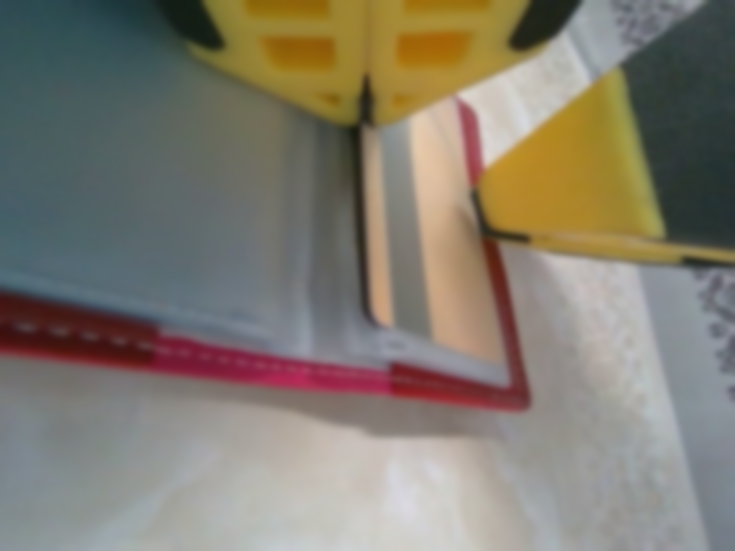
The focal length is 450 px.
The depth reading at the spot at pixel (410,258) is 4.0 in.
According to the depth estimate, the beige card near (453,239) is 4.8 in from the camera.
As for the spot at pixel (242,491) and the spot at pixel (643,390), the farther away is the spot at pixel (643,390).
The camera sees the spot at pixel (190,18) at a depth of 2.2 in.
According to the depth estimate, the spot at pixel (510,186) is 4.3 in from the camera.
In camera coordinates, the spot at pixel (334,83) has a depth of 2.9 in.
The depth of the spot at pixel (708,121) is 3.4 in.
